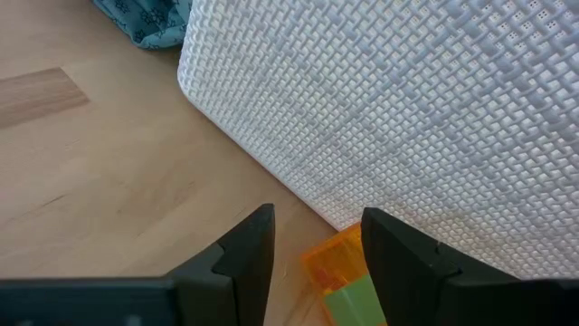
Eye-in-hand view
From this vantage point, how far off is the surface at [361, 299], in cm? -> Somewhere near 13.3 cm.
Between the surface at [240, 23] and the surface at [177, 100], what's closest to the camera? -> The surface at [240, 23].
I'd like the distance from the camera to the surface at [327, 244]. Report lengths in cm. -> About 15.1 cm from the camera.
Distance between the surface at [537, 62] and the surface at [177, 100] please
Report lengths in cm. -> Close to 15.8 cm.
